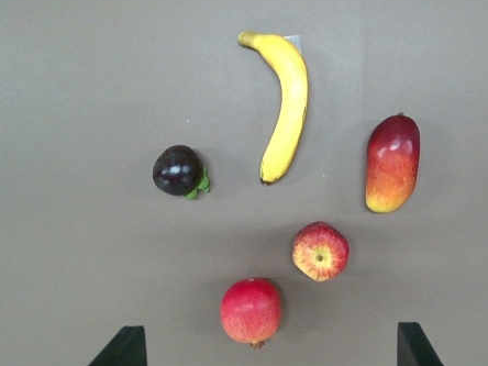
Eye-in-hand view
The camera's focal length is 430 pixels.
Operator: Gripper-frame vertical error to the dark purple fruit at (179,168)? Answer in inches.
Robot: It's 1.5 in up.
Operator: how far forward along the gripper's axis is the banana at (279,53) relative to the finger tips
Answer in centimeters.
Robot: Approx. 36.1 cm.
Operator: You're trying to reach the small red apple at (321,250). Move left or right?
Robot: Pretty sure it's right.
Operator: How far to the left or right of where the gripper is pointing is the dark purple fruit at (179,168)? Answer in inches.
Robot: I'd say 5.3 in left.
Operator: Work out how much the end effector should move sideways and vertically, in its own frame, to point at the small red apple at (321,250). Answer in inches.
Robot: The gripper should go 1.3 in right and 2.3 in down.
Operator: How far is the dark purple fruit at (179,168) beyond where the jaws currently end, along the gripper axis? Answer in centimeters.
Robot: Approx. 34.8 cm.
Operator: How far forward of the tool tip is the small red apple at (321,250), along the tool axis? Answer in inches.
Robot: 13.3 in forward.
